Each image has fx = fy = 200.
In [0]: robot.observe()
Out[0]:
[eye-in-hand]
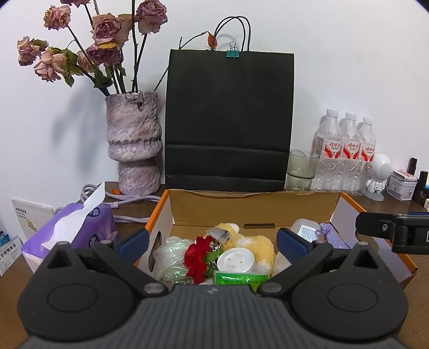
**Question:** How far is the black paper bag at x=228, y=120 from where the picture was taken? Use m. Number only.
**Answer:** 0.372

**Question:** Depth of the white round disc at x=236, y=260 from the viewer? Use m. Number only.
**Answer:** 0.183

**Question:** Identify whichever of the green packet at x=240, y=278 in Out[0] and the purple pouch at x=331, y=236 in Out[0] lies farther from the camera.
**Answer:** purple pouch

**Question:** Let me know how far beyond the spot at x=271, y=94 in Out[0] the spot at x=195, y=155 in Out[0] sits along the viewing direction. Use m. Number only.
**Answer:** 0.052

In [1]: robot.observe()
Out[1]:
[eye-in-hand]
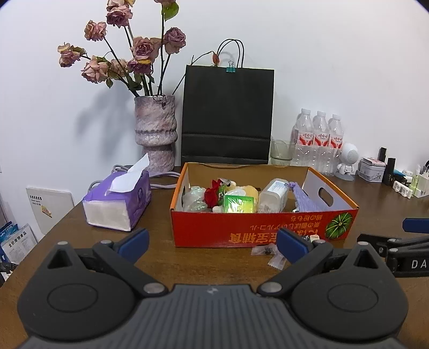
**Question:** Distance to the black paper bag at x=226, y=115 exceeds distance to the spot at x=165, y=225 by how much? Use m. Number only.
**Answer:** 0.167

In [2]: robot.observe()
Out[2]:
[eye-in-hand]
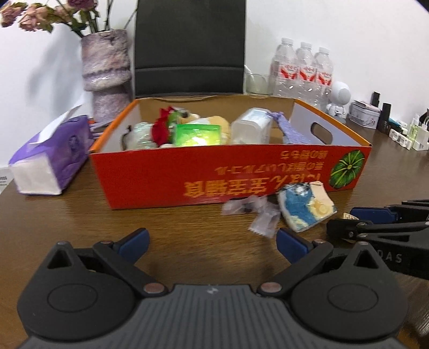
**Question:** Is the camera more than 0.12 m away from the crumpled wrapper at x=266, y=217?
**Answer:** Yes.

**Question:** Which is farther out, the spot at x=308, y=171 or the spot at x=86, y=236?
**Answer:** spot at x=308, y=171

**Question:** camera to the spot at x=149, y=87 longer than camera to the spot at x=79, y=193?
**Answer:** Yes.

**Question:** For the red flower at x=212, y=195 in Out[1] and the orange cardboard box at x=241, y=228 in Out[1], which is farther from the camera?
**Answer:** red flower

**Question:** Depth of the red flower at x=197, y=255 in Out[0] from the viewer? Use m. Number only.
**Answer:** 0.187

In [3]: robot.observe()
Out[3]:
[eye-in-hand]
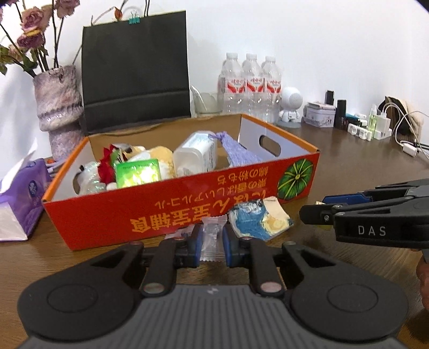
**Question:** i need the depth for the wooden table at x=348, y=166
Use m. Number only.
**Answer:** 0.348

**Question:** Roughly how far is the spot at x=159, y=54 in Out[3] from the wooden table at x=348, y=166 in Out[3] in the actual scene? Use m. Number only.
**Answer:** 0.470

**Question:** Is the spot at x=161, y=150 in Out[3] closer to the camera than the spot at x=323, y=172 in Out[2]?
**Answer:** No.

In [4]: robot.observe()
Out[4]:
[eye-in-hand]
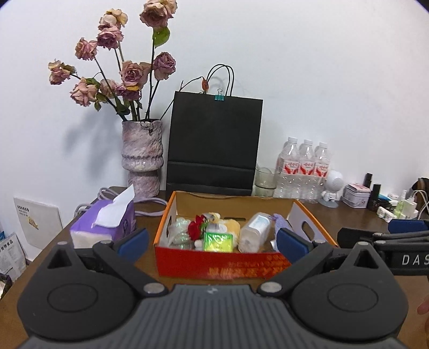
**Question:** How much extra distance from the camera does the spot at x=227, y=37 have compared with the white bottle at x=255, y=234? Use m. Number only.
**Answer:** 0.172

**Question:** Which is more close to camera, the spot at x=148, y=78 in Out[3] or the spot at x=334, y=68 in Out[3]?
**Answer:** spot at x=148, y=78 in Out[3]

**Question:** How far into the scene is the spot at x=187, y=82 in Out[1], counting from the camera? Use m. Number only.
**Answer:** 0.496

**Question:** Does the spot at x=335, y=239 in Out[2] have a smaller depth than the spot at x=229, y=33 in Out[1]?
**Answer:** Yes.

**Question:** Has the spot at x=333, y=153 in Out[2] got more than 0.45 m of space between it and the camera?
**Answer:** No.

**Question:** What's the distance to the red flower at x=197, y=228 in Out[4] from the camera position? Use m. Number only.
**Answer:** 0.352

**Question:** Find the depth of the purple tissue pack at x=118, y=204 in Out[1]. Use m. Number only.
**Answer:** 0.308

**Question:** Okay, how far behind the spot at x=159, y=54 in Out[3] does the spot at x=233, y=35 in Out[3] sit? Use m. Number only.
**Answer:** 0.107

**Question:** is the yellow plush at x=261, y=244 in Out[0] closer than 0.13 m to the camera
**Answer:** No.

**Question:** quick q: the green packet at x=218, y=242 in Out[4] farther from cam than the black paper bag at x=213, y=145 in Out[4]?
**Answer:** No.

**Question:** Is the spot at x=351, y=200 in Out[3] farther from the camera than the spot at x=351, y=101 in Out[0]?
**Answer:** No.

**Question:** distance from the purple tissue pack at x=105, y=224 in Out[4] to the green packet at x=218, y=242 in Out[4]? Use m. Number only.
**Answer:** 0.198

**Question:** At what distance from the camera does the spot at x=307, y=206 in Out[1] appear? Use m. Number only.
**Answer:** 0.345

